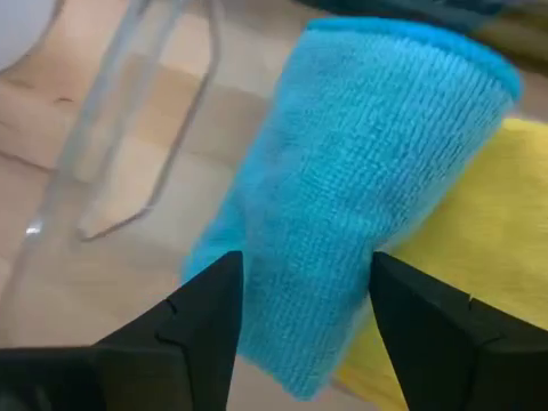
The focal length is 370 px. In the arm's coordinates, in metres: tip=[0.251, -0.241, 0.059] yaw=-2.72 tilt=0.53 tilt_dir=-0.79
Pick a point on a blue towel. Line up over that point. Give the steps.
Blue towel: pixel (397, 95)
Spot straight below the gripper: (316, 268)
Gap right in the picture ≈ 0.025 m
Gap up in the picture ≈ 0.048 m
Picture right, in the arm's axes = (cos(yaw), sin(yaw)) = (cos(-2.72), sin(-2.72)) = (-0.912, -0.409)
Picture up, in the arm's axes = (-sin(yaw), cos(yaw)) = (0.409, -0.912)
Move = gap right × picture right + gap up × picture up = 0.025 × (-0.912, -0.409) + 0.048 × (0.409, -0.912) = (-0.003, -0.054) m
Goal = tip + move = (0.251, -0.241) + (-0.003, -0.054) = (0.248, -0.295) m
Length of the move = √((-0.003)² + (-0.054)²) = 0.054 m
Lined up before the move (within 0.02 m)? 0.054 ≥ 0.02, so no
